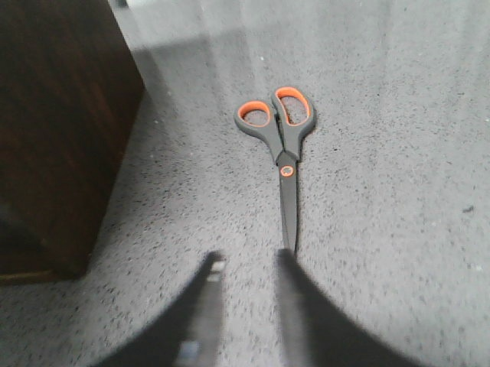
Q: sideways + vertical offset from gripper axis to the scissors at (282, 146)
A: 0.035 m right, 0.025 m down
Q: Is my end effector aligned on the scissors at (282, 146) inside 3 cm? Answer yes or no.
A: No
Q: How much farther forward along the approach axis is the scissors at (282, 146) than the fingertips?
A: 0.232 m
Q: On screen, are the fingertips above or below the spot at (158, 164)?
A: Below
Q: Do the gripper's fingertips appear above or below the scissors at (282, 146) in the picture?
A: Below
